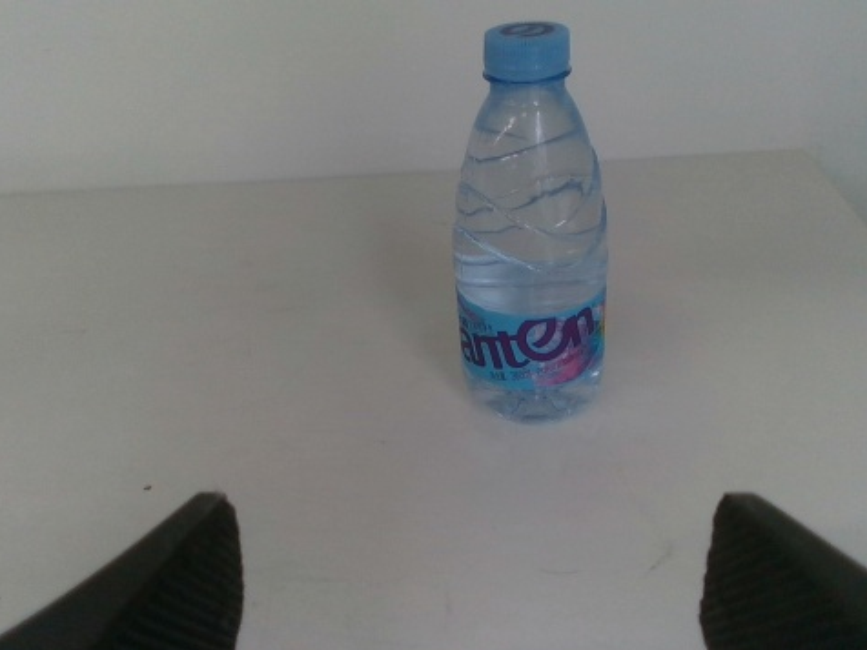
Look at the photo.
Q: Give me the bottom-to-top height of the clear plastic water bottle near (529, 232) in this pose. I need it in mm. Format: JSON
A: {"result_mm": 168}
